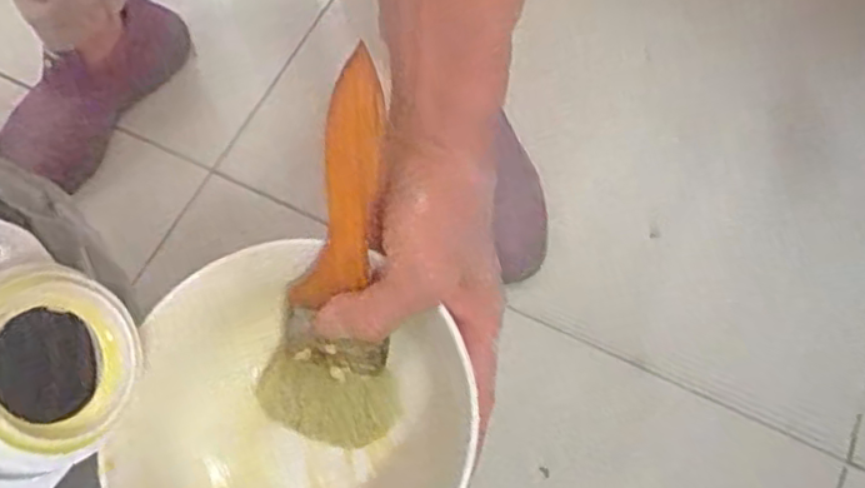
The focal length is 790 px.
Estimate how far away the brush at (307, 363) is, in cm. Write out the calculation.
Edge pixels: (360, 42), (381, 438)
Real size parallel to the image plane ~ 16.6 cm
Size in the image = sqrt((381 - 360)**2 + (438 - 42)**2) = 397 px
Depth = focal length * real size / size in the image = 790 * 16.6 / 397 = 33.0 cm
